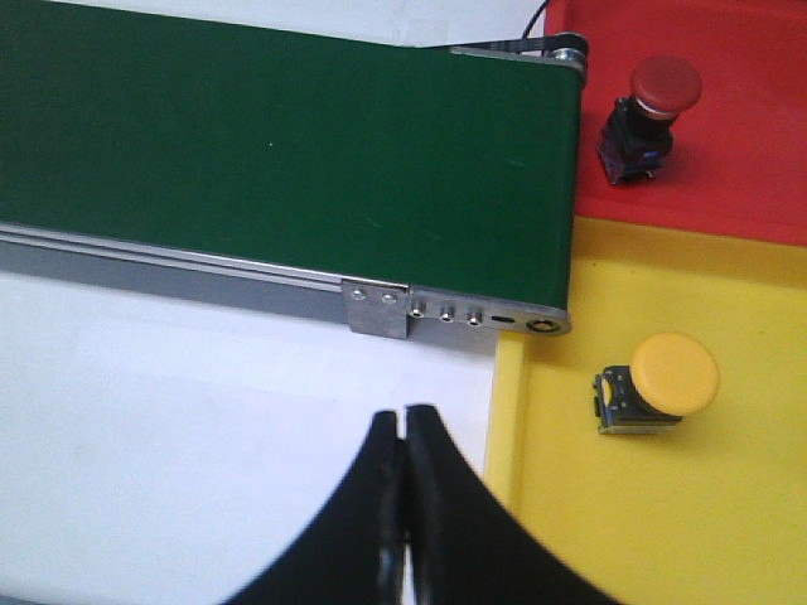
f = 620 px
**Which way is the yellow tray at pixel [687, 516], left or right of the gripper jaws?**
right

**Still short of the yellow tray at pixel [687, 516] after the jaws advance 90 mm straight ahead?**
yes

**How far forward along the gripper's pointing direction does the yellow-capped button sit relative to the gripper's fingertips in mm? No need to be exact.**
147

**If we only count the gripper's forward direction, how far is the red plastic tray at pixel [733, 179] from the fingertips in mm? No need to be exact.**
309

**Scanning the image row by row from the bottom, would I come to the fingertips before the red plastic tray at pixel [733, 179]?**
yes

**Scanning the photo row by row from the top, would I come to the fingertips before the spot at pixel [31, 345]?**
no

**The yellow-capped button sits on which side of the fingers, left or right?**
right

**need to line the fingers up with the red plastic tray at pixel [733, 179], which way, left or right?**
right

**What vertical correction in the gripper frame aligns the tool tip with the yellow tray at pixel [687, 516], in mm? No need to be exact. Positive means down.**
153

